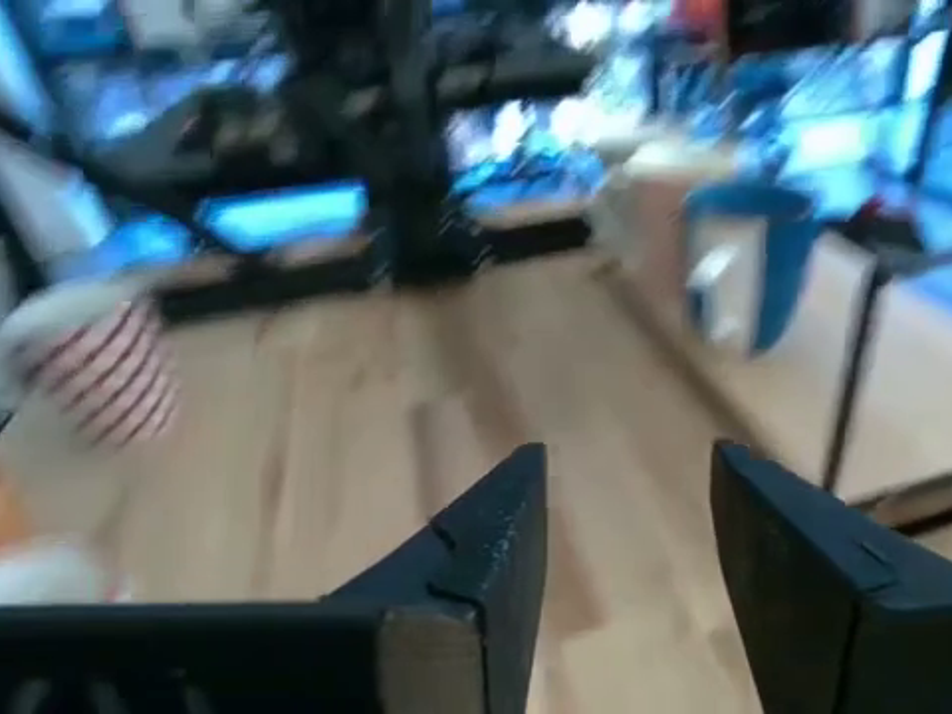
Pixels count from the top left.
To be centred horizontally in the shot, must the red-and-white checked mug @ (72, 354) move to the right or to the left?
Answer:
Right.
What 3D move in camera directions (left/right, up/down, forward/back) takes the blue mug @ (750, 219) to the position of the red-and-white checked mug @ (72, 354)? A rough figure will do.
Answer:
Left by 0.44 meters, down by 0.08 meters, forward by 0.04 meters.
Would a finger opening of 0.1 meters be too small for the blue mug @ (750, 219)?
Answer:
No.
